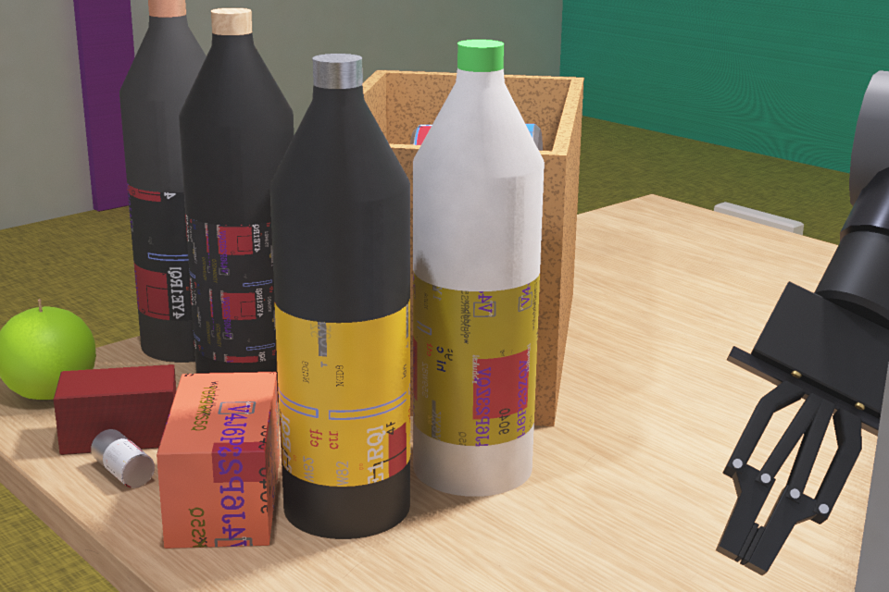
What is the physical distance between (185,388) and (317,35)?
3755 mm

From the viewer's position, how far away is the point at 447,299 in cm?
82.8

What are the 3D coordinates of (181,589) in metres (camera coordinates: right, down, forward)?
(-0.163, 0.182, 0.767)

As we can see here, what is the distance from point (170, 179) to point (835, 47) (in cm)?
389.5

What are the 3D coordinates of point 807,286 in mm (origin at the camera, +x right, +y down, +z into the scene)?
(376, -10, 1283)

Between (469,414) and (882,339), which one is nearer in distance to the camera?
(882,339)

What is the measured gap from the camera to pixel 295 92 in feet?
14.71

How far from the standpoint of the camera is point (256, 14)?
4.28 m

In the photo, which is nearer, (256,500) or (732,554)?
(732,554)

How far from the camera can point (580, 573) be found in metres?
0.79

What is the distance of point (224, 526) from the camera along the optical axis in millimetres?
806

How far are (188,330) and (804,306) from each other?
1.982ft

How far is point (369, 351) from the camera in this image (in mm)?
779

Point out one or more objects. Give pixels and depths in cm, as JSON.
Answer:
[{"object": "block", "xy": [113, 405], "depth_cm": 92.0}, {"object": "bottle", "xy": [232, 199], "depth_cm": 94.2}]

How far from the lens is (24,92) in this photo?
3772mm

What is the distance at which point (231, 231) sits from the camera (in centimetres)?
95.2

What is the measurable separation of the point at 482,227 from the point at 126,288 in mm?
2713

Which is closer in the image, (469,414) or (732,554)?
(732,554)
